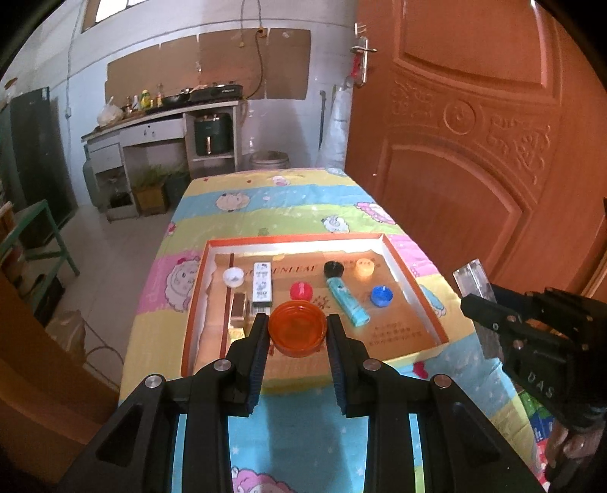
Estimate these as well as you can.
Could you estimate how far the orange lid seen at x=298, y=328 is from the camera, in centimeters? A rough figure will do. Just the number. 12
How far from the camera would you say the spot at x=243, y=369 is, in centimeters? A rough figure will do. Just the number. 8
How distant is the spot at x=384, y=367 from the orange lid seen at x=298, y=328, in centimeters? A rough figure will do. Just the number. 5
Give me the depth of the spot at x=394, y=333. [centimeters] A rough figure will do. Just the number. 26
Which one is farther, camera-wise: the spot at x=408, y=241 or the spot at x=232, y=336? spot at x=408, y=241
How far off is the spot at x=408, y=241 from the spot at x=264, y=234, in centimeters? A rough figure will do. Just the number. 28
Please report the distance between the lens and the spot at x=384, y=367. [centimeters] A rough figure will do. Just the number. 8
